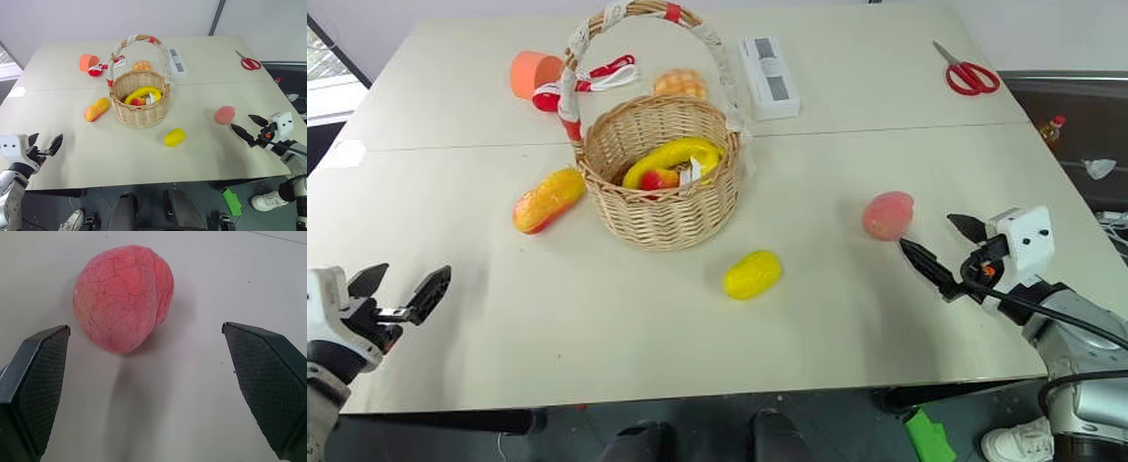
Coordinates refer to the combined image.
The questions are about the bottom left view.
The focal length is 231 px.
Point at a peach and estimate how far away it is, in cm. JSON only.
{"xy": [123, 297], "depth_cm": 12.2}
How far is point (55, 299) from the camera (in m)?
0.180
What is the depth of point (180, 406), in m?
0.129
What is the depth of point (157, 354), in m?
0.150
